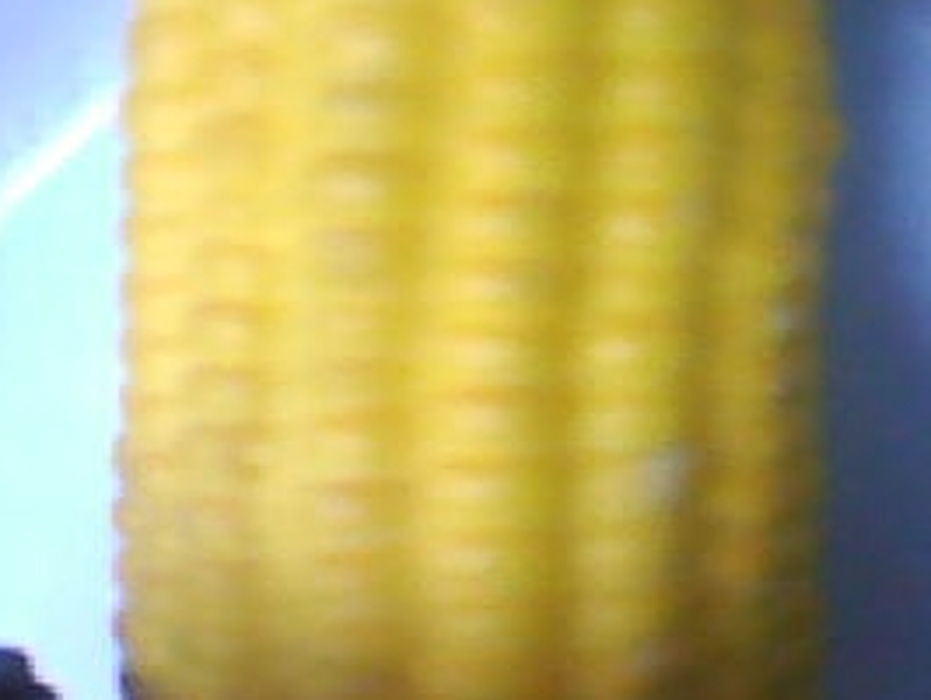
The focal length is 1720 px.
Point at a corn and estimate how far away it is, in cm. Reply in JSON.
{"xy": [481, 120], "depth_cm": 10.4}
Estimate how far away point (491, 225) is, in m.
0.10
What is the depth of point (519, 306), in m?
0.10
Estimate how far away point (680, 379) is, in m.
0.11
